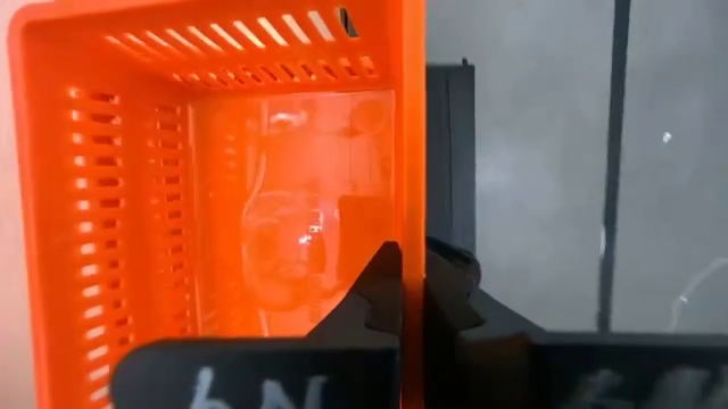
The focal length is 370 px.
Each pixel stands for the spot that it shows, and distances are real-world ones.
Give an estimate of the distance between point <135, 259> and point <221, 257>. Answer in a sentence.
The real-world distance between point <135, 259> and point <221, 257> is approximately 0.040 m.
Estimate the camera's range to point <22, 366>. Answer in a sentence.
The depth of point <22, 366> is 0.181 m.
Point <375, 326> or point <221, 257>: which one is nearer the camera? Answer in a sentence.
The nearer to the camera, of point <375, 326> and point <221, 257>, is point <375, 326>.
0.03 m: is point <371, 328> farther than that from the camera? Answer yes or no.
Yes
Okay, point <422, 365> versus point <135, 259>: which one's closer to the camera? Answer in a sentence.
Of point <422, 365> and point <135, 259>, the shallower in depth is point <422, 365>.
